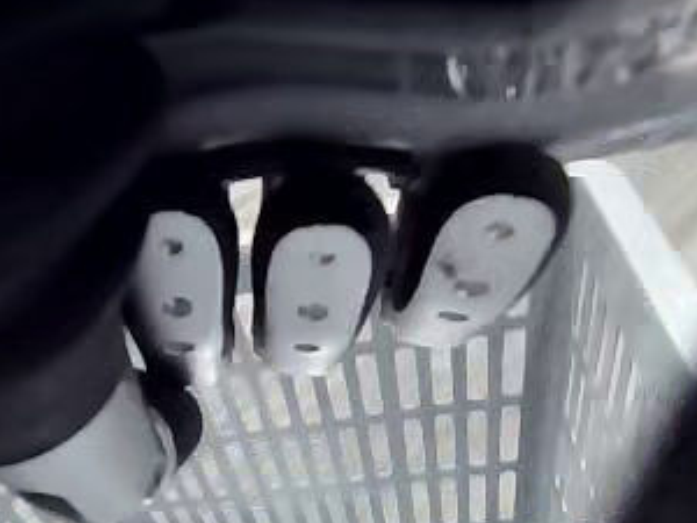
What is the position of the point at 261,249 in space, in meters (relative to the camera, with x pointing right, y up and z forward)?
(-0.011, 0.002, 0.095)

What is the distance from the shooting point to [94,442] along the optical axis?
3.27 inches

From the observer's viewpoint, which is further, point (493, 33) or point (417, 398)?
point (417, 398)

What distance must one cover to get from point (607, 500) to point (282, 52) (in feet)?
0.760

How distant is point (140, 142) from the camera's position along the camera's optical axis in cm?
6.6

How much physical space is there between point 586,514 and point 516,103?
251 millimetres

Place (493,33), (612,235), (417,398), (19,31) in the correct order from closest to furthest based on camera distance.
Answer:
(19,31)
(493,33)
(612,235)
(417,398)

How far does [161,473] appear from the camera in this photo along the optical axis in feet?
0.333

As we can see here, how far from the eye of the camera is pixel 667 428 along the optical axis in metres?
0.081

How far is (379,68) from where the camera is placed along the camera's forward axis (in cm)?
7.7

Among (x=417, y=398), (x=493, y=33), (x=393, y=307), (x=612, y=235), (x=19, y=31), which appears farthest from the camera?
(x=417, y=398)

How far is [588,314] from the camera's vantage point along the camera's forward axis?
25.2 centimetres

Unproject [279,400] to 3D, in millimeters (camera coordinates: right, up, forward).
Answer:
(-29, -62, 312)

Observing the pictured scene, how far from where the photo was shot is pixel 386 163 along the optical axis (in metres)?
0.088

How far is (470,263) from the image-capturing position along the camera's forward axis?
0.301 ft

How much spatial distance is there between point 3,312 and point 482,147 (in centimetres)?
5.3

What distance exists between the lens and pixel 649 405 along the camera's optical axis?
8.32 inches

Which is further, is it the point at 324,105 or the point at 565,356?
the point at 565,356

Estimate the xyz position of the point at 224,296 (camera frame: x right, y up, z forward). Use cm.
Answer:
(-1.7, -0.5, 9.6)

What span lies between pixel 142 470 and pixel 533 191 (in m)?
0.062

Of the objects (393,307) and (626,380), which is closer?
(393,307)

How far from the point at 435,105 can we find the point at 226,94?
2.1 cm

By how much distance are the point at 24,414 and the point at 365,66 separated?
0.168 ft
